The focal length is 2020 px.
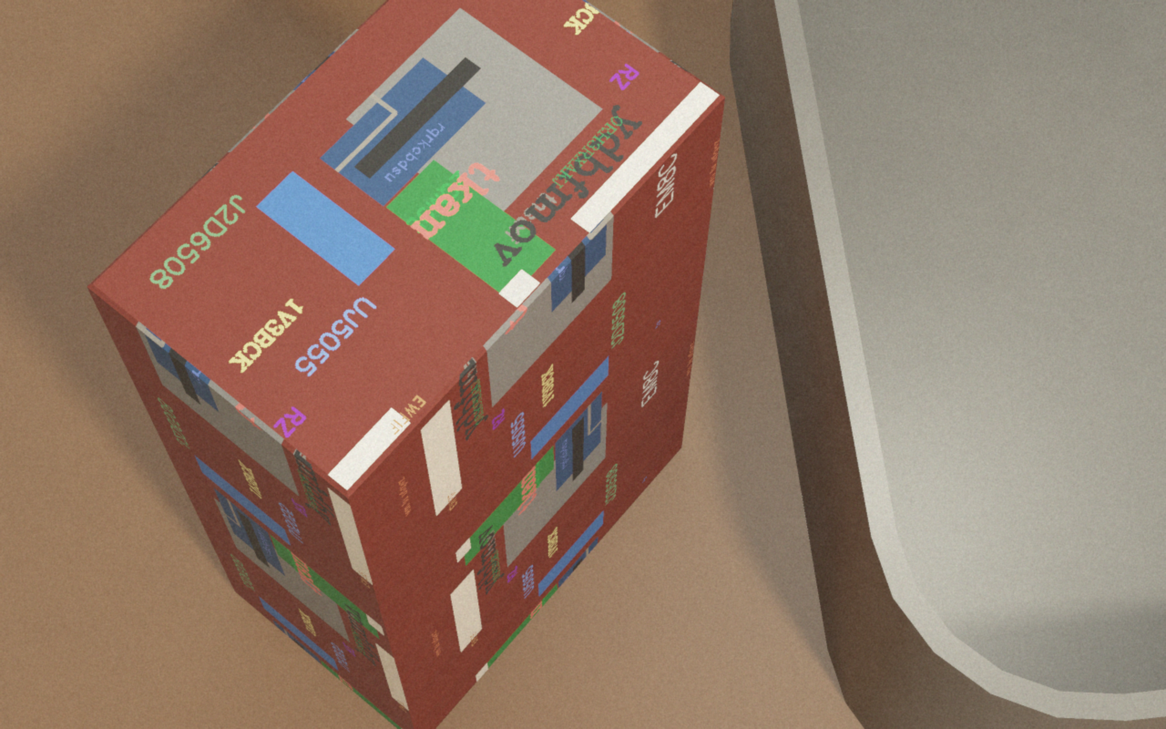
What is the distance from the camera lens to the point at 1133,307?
51.1cm

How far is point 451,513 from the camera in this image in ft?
1.219

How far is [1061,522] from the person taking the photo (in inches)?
19.16

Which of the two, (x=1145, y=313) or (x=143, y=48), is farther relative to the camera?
(x=143, y=48)

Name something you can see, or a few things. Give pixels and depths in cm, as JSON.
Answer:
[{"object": "box", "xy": [429, 330], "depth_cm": 33.2}]

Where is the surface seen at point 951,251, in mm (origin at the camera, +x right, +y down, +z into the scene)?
(94, -29, 517)

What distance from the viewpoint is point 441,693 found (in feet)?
1.478

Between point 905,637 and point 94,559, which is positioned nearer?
point 905,637

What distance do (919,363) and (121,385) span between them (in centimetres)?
19.9

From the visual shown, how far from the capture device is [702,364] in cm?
50.7

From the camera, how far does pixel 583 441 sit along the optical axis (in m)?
0.417

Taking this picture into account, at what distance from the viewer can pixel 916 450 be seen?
0.494 m

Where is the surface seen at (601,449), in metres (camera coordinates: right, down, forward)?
(0.004, 0.018, 0.433)

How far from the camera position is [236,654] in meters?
0.475

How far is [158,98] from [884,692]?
0.818ft

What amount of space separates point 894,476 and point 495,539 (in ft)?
0.413

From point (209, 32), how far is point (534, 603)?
18.8 cm

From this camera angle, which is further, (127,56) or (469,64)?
(127,56)
